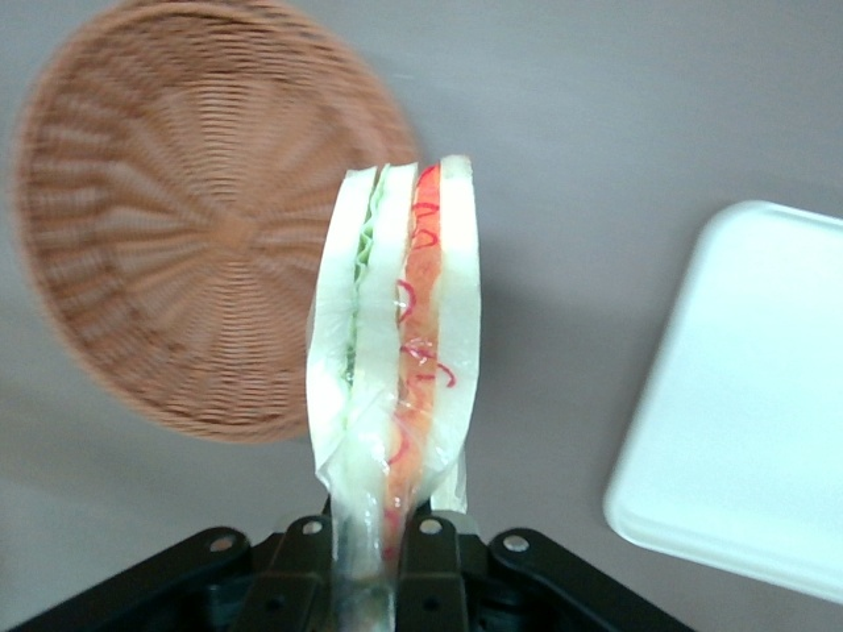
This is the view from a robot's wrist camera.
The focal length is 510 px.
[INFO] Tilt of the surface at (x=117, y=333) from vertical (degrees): 35
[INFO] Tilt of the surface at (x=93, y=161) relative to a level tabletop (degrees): 51
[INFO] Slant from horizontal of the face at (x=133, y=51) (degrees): 60
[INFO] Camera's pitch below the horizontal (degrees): 75
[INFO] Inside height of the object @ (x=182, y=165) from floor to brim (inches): 2
